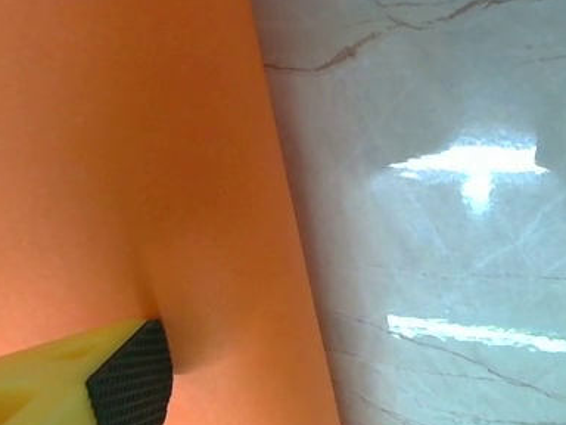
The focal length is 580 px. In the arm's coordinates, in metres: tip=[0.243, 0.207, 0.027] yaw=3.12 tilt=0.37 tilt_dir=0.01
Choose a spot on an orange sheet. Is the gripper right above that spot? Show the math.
Orange sheet: pixel (93, 177)
Spot straight below the gripper: (408, 272)
Offset right in the picture ≈ -0.040 m
Offset up in the picture ≈ 0.029 m
Picture right, in the arm's axes = (cos(yaw), sin(yaw)) = (cos(3.12), sin(3.12)) = (-1.000, 0.022)
Picture up, in the arm's axes = (-sin(yaw), cos(yaw)) = (-0.022, -1.000)
Move = offset right × picture right + offset up × picture up = -0.040 × (-1.000, 0.022) + 0.029 × (-0.022, -1.000) = (0.039, -0.030) m
Target = tip + move = (0.243, 0.207) + (0.039, -0.030) = (0.282, 0.177) m
Distance to move = √(0.039² + (-0.030)²) = 0.049 m
Lined up (within 0.02 m)? 0.049 ≥ 0.02, so no
